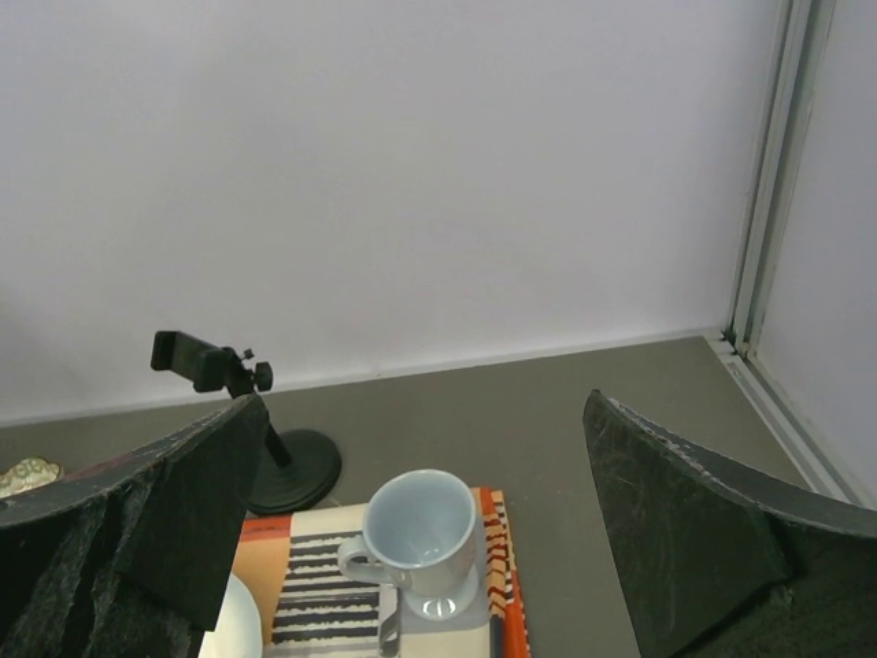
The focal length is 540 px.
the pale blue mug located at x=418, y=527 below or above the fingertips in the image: below
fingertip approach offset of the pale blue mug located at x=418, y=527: 0.080 m
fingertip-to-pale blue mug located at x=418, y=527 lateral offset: 0.012 m to the left
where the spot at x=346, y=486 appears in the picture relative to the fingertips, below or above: below
